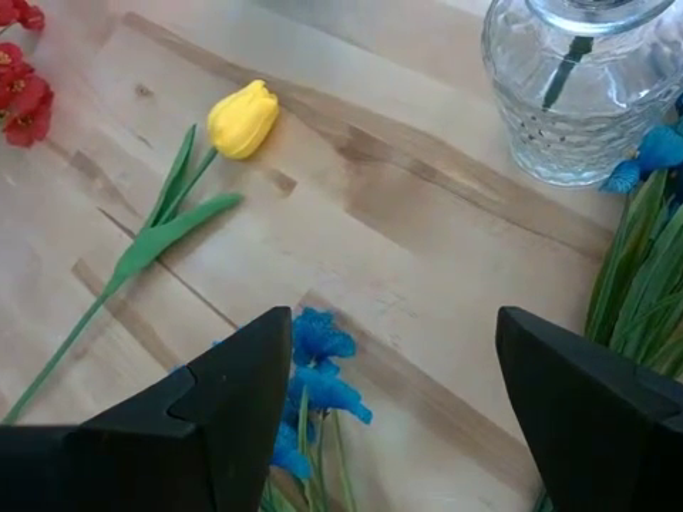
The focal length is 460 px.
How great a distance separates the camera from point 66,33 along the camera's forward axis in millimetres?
387

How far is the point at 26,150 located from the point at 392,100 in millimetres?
293

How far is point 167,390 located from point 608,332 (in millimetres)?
175

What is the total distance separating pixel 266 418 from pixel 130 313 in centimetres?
23.5

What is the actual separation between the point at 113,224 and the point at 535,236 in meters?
0.26

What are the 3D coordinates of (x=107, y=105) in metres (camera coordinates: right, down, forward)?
(-0.171, -0.110, 0.344)

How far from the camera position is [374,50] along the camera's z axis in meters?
0.27

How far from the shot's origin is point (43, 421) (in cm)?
29.2

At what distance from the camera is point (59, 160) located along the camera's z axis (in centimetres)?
34.9

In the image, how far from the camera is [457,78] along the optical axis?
0.24 m

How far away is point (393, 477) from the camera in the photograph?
20.9 centimetres

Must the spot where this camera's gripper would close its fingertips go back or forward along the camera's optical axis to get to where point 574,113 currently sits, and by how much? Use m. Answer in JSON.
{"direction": "forward", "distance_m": 0.040}

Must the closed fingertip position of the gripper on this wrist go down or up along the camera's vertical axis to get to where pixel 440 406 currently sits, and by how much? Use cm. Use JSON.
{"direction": "down", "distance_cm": 5.0}

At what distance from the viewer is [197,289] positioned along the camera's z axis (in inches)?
10.78

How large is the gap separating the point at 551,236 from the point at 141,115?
279mm

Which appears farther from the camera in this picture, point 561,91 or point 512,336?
point 561,91

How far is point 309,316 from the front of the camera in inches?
8.80

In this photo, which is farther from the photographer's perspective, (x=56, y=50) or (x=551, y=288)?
(x=56, y=50)

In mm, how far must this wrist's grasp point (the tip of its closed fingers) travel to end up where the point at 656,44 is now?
117

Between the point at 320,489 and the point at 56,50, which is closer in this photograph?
the point at 320,489

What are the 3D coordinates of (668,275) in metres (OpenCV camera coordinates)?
(0.126, 0.007, 0.171)

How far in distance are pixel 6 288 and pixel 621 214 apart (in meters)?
0.39

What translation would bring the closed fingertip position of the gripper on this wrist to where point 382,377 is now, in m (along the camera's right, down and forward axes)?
(0.004, 0.040, 0.113)

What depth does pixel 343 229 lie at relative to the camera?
0.815ft

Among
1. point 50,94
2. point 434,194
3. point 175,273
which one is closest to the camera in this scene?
point 434,194

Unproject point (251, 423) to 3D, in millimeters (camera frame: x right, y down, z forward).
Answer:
(-14, 27, 75)

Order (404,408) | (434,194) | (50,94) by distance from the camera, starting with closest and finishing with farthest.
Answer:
1. (404,408)
2. (434,194)
3. (50,94)
